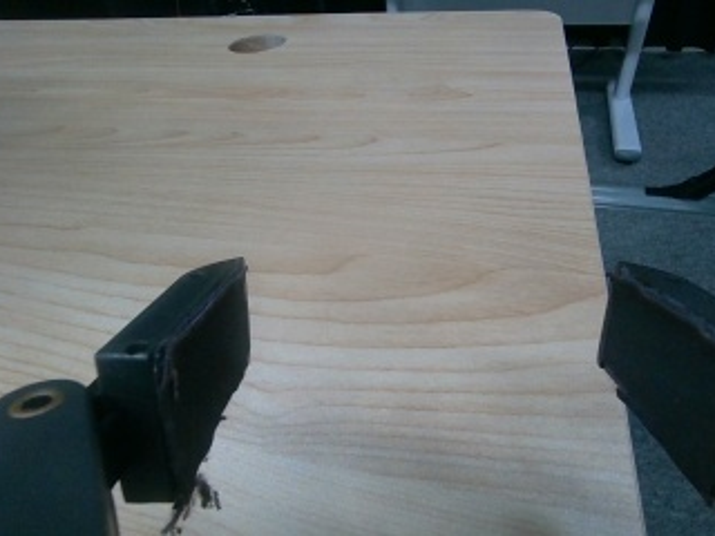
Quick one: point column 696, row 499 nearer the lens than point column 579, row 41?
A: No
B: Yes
B
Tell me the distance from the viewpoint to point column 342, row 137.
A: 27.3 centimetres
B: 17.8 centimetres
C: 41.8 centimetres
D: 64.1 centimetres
A
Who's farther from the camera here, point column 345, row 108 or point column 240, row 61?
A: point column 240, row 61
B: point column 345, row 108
A
